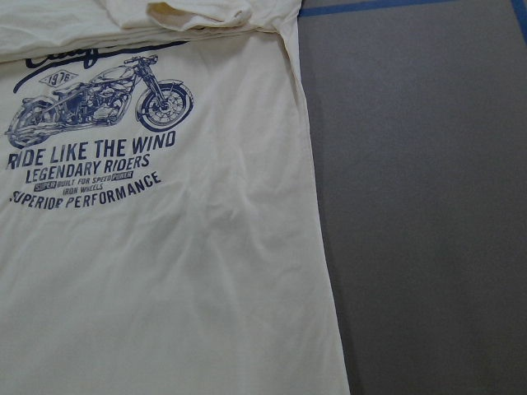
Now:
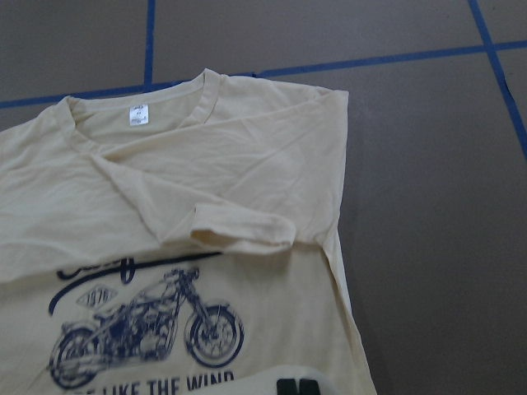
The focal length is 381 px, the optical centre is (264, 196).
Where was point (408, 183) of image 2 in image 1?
[396, 149]
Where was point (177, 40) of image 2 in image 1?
out of view
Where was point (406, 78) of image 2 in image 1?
[404, 24]
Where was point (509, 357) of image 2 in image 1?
[515, 383]
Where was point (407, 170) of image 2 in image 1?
[395, 132]
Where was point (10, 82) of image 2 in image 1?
out of view
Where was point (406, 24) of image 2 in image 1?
out of view
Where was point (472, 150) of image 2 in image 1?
[482, 110]
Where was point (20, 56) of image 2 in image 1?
out of view
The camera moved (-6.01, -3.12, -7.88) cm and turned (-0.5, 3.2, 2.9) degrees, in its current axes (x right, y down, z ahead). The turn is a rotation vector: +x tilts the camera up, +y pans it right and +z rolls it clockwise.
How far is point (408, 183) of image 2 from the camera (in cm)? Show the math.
In image 1: (396, 149)
Lens distortion: small
Without the rotation = (396, 149) rotated by (0.5, -3.2, -2.9) degrees = (370, 140)
Shift in y = 140 - 183 = -43 px
Pixels from centre = 140 - 196 = -56 px
Depth = (focal length * move down - pixels from centre * move ahead) / shift = (381 * (-3.12) - (-56) * (-7.88)) / (-43) = (-1188.72 - 441.28) / (-43) = -1630 / (-43) = 37.9 cm
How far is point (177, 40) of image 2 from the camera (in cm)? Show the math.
In image 1: out of view, so can't triangulate
Depth by eye: about 47.4 cm
